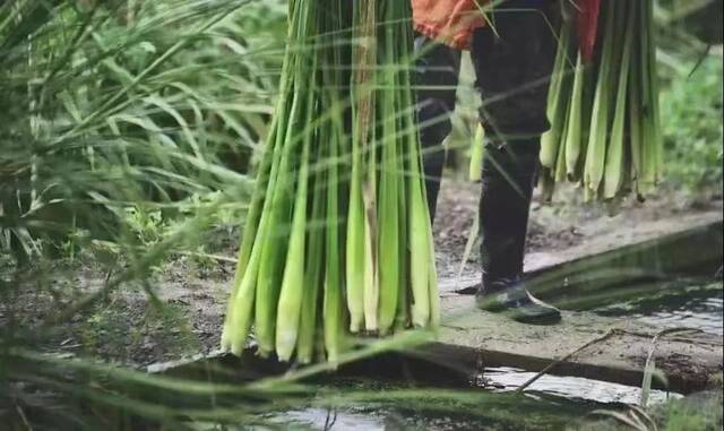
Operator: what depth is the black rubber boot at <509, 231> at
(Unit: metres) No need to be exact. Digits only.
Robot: 4.3
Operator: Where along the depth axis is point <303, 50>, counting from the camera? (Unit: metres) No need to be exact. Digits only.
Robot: 3.7
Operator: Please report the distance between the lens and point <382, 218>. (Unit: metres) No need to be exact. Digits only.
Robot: 3.7
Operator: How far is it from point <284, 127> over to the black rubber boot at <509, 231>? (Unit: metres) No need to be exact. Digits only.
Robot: 0.7
